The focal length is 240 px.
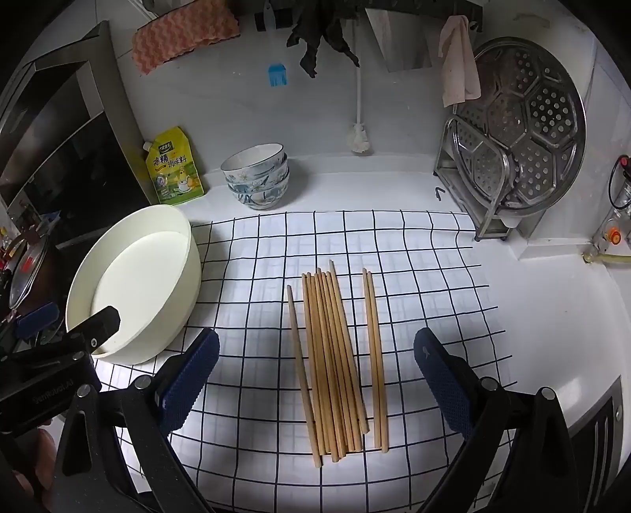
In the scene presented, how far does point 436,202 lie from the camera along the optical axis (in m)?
0.44

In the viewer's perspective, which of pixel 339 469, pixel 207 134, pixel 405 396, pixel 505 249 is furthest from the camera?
pixel 207 134

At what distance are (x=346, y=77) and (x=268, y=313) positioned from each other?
0.43 meters

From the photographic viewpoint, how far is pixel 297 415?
23.7 centimetres

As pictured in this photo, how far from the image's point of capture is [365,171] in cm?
50.3

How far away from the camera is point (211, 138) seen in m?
0.43

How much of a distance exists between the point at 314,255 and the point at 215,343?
27.8 centimetres

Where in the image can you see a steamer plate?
[521,126]

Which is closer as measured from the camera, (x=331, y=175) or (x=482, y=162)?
(x=482, y=162)

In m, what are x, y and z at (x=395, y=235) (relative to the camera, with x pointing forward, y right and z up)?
(0.372, 0.126, 0.053)

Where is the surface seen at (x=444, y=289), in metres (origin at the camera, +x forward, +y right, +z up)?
(0.315, 0.184, -0.029)

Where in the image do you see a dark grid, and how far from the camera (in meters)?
[256,434], 0.222 meters

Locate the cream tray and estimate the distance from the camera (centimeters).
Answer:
(134,284), 33.3 centimeters

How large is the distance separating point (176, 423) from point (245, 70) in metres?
0.50

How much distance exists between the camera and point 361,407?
235mm

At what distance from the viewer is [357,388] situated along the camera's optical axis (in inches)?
9.77

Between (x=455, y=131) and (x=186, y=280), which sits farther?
(x=455, y=131)

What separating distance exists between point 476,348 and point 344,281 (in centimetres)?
20.9

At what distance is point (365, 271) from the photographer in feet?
1.12

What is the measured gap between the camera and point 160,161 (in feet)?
1.40
